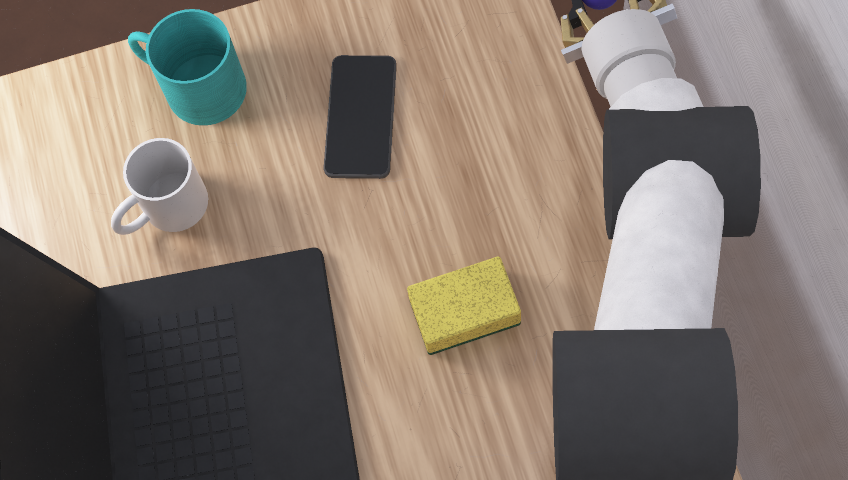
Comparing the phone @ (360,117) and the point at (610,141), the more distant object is the phone @ (360,117).
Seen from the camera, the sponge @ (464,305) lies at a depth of 1.36 metres.
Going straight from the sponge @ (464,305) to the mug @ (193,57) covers 0.43 metres.
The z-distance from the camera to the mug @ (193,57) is 1.53 metres.
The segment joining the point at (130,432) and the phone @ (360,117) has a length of 0.41 metres.
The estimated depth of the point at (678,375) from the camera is 0.92 metres.
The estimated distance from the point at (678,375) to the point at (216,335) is 0.60 metres.
